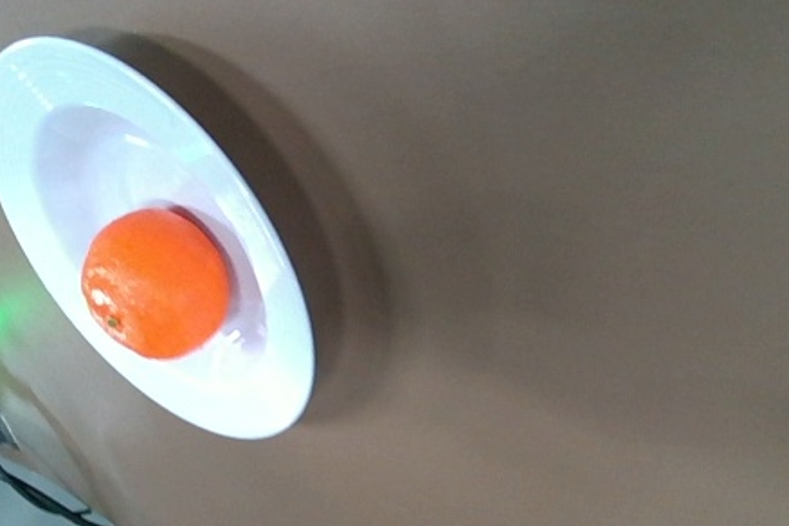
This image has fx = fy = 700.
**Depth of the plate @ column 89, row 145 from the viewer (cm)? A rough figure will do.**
34 cm

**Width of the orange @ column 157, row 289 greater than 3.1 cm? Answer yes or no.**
yes

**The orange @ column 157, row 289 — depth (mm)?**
322 mm

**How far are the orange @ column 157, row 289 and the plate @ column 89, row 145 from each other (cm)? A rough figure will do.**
9 cm

